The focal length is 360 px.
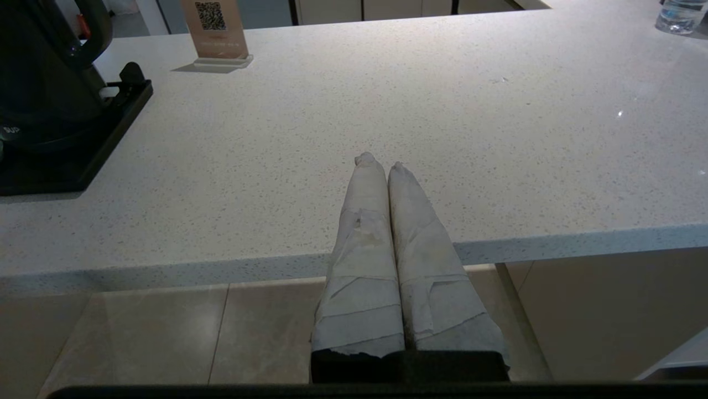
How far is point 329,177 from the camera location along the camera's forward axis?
0.40 m

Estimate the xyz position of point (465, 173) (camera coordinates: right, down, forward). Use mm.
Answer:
(122, -31, 388)

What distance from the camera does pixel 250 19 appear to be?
173.6 cm

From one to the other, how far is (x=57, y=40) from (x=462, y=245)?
1.626ft

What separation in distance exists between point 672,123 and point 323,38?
1.826 ft

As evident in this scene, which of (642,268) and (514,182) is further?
(642,268)

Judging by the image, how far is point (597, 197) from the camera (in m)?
0.36

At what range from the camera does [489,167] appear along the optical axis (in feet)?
1.29

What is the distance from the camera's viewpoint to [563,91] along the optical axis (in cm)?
49.7

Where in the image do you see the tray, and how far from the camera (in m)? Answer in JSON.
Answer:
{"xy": [83, 149], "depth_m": 0.434}

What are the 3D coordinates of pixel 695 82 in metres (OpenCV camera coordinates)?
(0.489, -0.170, 0.501)

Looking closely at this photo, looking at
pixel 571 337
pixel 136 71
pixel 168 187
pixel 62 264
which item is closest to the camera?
pixel 62 264

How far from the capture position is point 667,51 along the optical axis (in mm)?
571

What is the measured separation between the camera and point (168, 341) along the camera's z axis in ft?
4.03

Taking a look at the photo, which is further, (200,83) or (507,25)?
(507,25)

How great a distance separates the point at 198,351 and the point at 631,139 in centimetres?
130.0

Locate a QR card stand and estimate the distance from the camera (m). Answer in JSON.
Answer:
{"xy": [217, 30], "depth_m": 0.595}

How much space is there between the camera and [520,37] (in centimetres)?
63.0

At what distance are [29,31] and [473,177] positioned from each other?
0.50m
